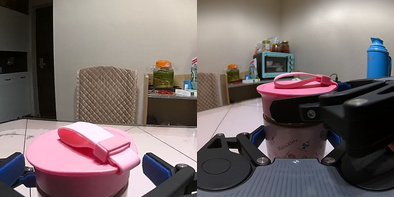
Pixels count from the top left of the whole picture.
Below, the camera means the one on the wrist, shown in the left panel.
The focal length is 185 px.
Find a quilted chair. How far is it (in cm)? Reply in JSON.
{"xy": [107, 95], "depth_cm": 119.6}
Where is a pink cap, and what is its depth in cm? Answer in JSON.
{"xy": [79, 174], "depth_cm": 9.3}
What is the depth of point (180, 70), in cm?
111.8
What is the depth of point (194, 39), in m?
1.033
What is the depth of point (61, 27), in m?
1.357
